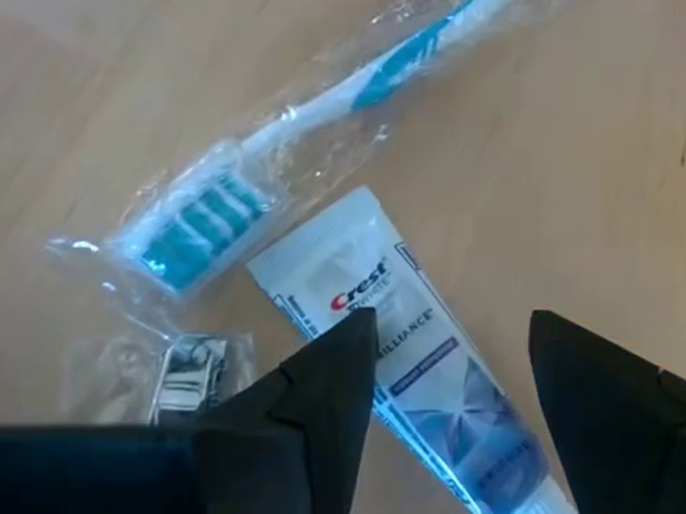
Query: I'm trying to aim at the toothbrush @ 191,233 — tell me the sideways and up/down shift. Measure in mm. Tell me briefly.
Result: The move is 59 mm left and 23 mm up.
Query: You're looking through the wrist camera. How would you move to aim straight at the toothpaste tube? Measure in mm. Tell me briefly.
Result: Slide 29 mm left and 11 mm up.
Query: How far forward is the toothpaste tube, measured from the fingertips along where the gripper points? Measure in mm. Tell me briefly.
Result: Approximately 11 mm.
